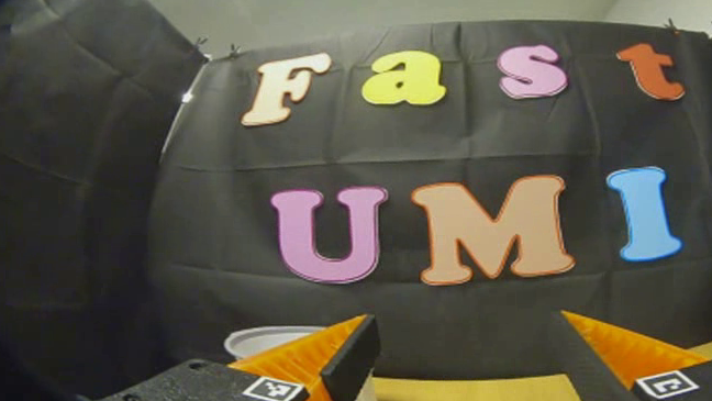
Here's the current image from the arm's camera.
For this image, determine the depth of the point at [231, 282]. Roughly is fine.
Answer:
Estimated at 64 centimeters.
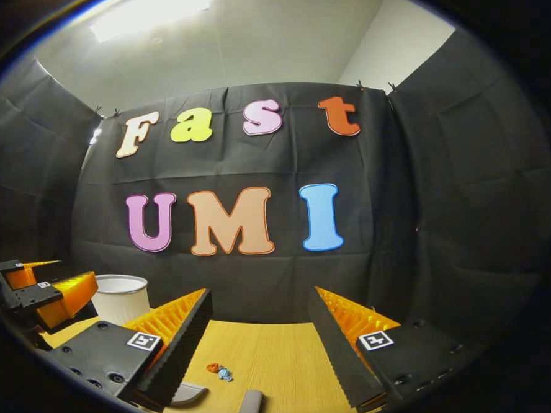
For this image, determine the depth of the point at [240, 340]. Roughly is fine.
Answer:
Estimated at 50 centimeters.
